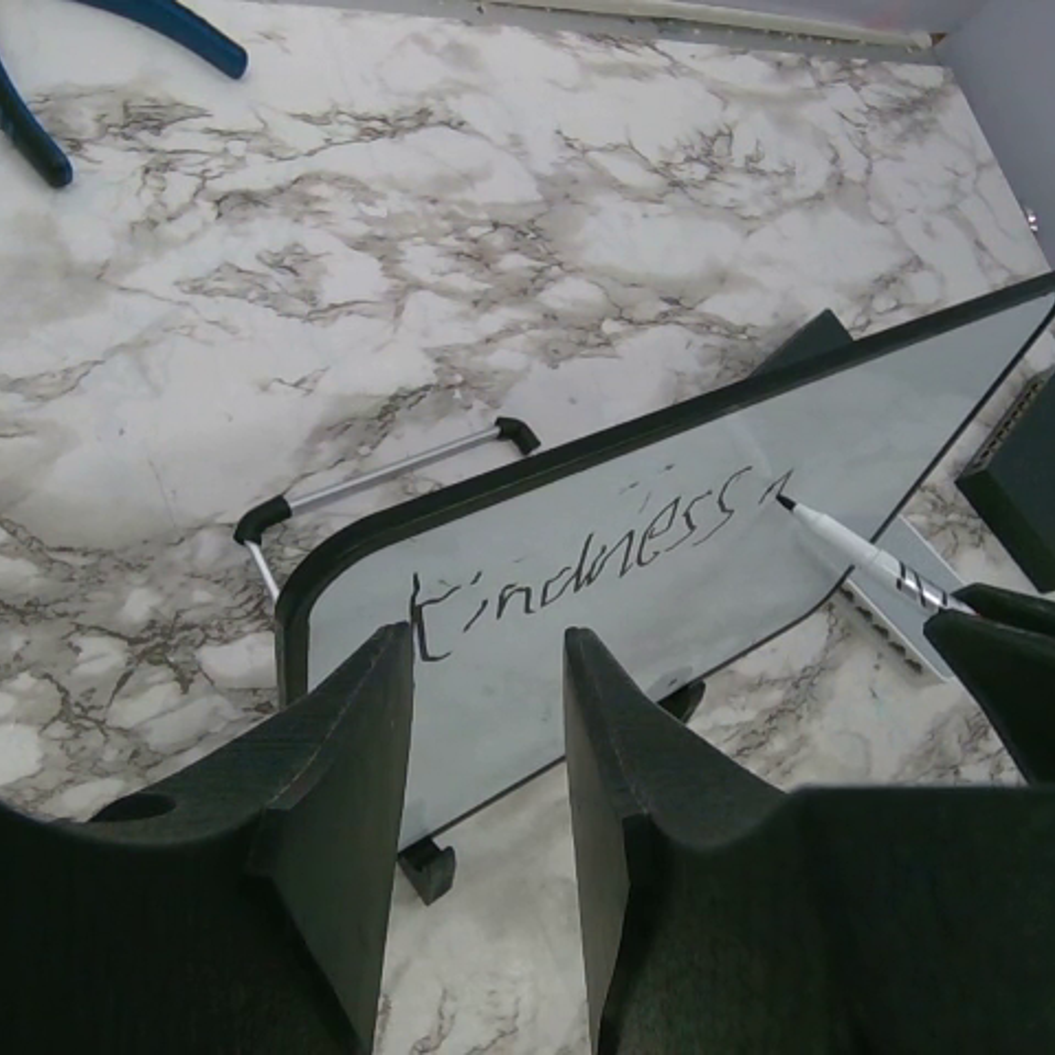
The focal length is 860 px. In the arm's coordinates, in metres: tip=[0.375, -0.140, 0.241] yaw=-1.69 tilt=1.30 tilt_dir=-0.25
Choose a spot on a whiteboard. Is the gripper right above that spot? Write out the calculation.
Whiteboard: at (642, 532)
Spot straight below the gripper: (268, 785)
Error right in the picture ≈ 0.066 m
Error up in the picture ≈ 0.052 m
Picture right, in the arm's axes = (cos(yaw), sin(yaw)) = (cos(-1.69), sin(-1.69)) = (-0.119, -0.993)
Picture up, in the arm's axes = (-sin(yaw), cos(yaw)) = (0.993, -0.119)
Move = error right × picture right + error up × picture up = 0.066 × (-0.119, -0.993) + 0.052 × (0.993, -0.119) = (0.044, -0.072) m
Goal = tip + move = (0.375, -0.140) + (0.044, -0.072) = (0.419, -0.212) m
Length of the move = √(0.044² + (-0.072)²) = 0.084 m
Lined up (within 0.02 m)? 0.084 ≥ 0.02, so no
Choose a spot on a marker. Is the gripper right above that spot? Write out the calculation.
Marker: at (882, 565)
Spot straight below the gripper: (268, 785)
Error right in the picture ≈ 0.153 m
Error up in the picture ≈ 0.056 m
Picture right, in the arm's axes = (cos(yaw), sin(yaw)) = (cos(-1.69), sin(-1.69)) = (-0.119, -0.993)
Picture up, in the arm's axes = (-sin(yaw), cos(yaw)) = (0.993, -0.119)
Move = error right × picture right + error up × picture up = 0.153 × (-0.119, -0.993) + 0.056 × (0.993, -0.119) = (0.037, -0.159) m
Goal = tip + move = (0.375, -0.140) + (0.037, -0.159) = (0.412, -0.299) m
Length of the move = √(0.037² + (-0.159)²) = 0.163 m
Lined up (within 0.02 m)? 0.163 ≥ 0.02, so no
